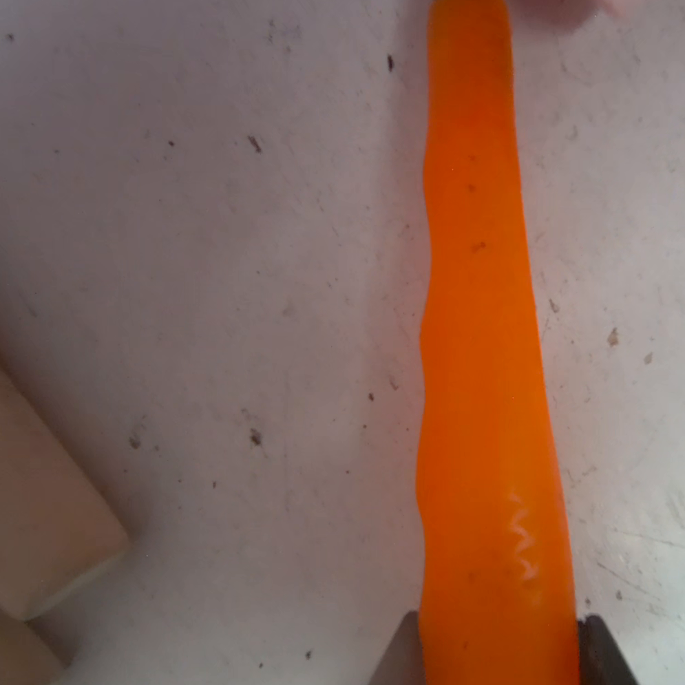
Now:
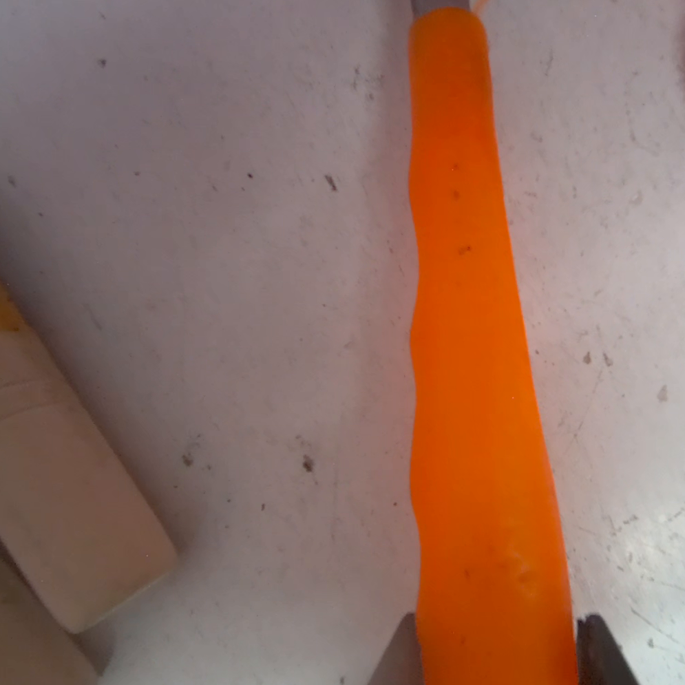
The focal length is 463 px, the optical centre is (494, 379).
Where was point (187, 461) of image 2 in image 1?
[134, 443]
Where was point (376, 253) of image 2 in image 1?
[307, 213]
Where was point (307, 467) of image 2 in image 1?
[255, 441]
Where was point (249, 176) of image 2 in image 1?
[171, 143]
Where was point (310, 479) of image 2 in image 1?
[260, 453]
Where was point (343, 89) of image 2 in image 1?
[259, 43]
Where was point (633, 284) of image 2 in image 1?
[574, 224]
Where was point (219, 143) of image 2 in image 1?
[137, 111]
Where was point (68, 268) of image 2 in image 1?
out of view
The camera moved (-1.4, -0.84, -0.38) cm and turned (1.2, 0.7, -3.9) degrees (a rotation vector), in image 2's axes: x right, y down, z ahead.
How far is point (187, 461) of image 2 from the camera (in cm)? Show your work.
Same point in image 1: (134, 443)
Lens distortion: small
With the camera's turn undone = (134, 443) rotated by (-1.2, -0.7, 3.9) degrees = (120, 428)
Parallax in x = 120 - 187 = -67 px
Pixels from centre = 120 - 494 = -374 px
Depth = (focal length × move right - pixels from centre × move ahead) / parallax = (463 × (-1.4) - (-374) × (-0.38)) / (-67) = (-648.2 - 142.12) / (-67) = -790.32 / (-67) = 11.8 cm
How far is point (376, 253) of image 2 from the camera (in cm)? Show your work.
Same point in image 1: (307, 213)
Lens distortion: small, but non-square pixels can throw off triangulation
Estimated depth ≈ 11.2 cm
